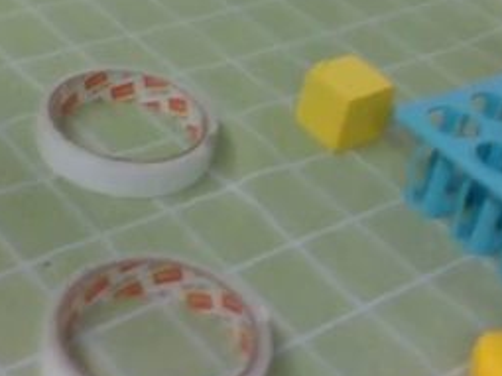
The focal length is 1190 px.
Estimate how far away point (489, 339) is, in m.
0.521
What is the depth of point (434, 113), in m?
0.604
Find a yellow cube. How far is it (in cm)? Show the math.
Location: (349, 97)
Edge pixels: (309, 72), (381, 133)
Apparent size = √((381 - 309)² + (133 - 72)²) = 94 px
Physical size ≈ 5.4 cm
Distance = focal length · physical size / apparent size = 1190 · 5.4 / 94 = 68.4 cm
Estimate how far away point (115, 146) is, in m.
0.632
